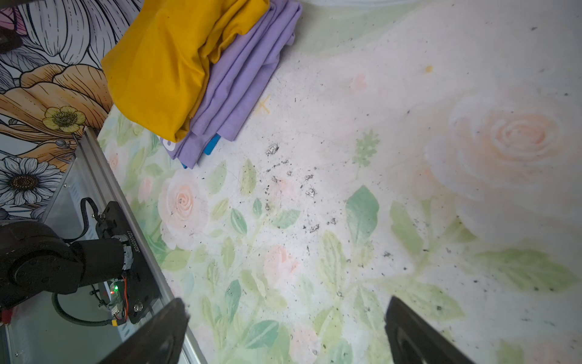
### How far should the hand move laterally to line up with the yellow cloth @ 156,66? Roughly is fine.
Left 6 in.

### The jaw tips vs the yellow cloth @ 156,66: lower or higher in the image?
Lower.

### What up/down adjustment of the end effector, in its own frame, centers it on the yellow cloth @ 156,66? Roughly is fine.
Up 4 in.

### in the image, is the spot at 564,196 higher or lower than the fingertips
Higher.

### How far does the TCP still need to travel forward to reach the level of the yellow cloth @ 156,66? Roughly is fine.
8 in.

